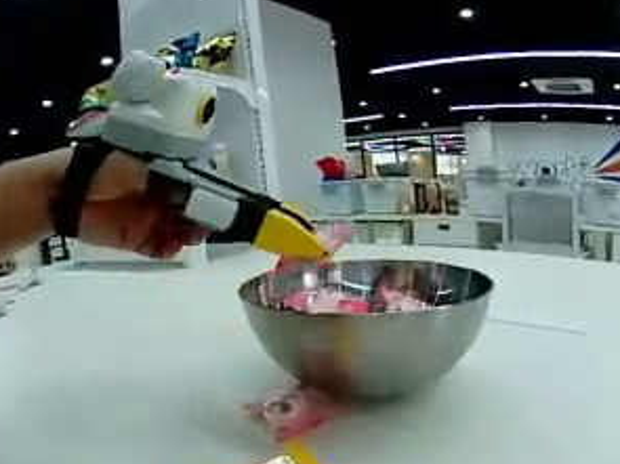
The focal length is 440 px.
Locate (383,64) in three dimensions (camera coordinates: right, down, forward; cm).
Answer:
(100.6, -223.1, 551.1)

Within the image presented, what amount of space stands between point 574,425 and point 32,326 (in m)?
0.77

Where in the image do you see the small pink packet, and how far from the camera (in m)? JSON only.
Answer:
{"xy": [286, 410], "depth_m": 0.283}

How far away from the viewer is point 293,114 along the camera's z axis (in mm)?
3313

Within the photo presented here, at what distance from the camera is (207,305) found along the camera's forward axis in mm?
686

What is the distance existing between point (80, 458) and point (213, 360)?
200mm

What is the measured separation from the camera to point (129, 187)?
29.9 cm

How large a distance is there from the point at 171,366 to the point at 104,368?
0.266ft

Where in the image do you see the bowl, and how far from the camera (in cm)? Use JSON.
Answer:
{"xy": [362, 341], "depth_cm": 25.8}

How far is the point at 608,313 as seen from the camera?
1.705 ft

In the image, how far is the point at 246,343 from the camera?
0.49 metres

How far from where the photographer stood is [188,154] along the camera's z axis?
333 mm

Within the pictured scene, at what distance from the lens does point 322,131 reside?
3614mm

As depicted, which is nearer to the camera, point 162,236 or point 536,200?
point 162,236

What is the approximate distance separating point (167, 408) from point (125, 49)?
1792mm

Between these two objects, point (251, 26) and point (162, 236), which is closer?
point (162, 236)

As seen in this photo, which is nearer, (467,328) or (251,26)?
(467,328)

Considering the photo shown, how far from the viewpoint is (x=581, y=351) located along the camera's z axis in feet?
1.29

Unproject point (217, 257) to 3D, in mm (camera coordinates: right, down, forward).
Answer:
(-267, 71, 1270)
